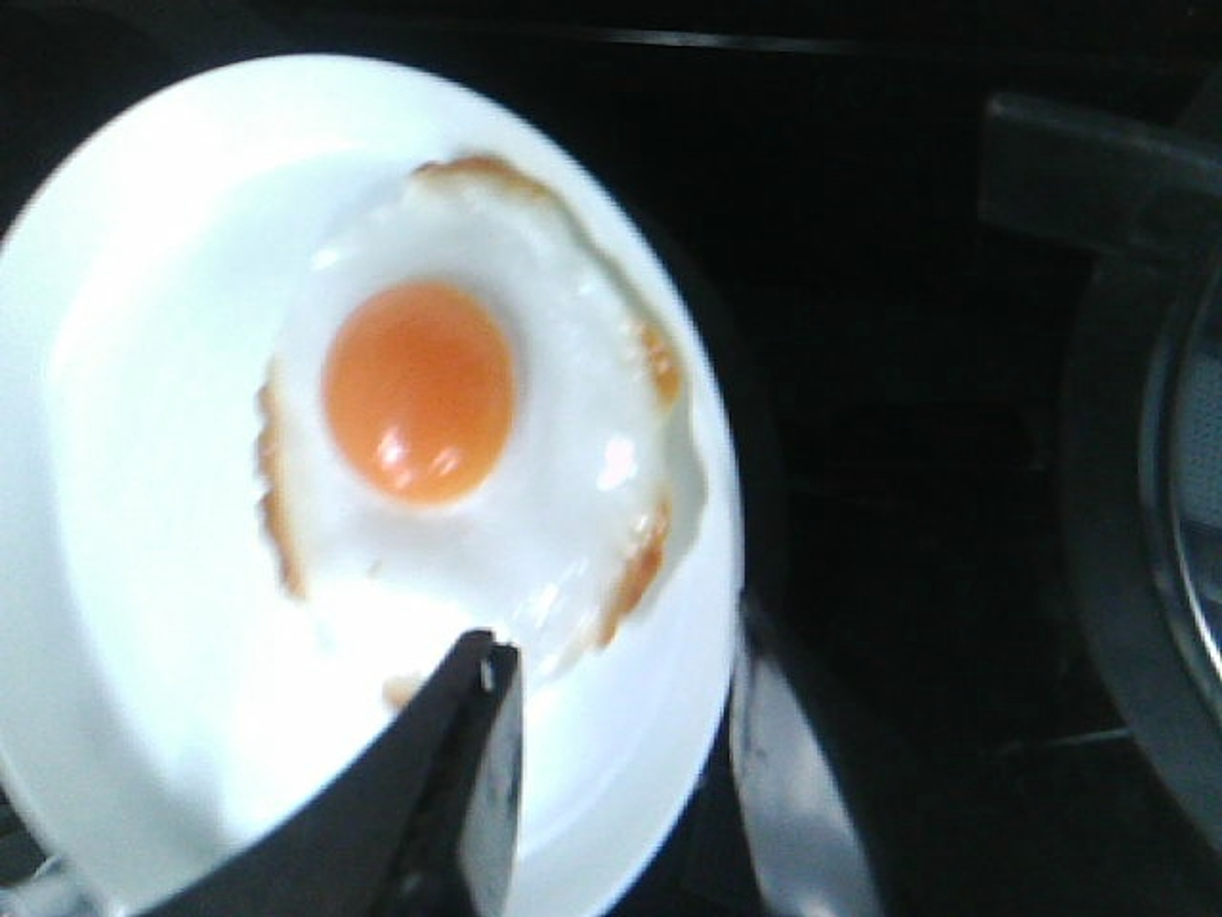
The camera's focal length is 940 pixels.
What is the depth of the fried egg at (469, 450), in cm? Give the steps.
Actual span ≈ 9.9 cm
Edges: (315, 255), (614, 633)
Span in the image = √((614 − 315)² + (633 − 255)²) = 482 px
Depth = focal length × actual span / span in the image = 940 × 9.9 / 482 = 19.3 cm
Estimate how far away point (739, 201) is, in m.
0.18
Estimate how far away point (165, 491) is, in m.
0.22
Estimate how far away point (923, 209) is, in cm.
16.6
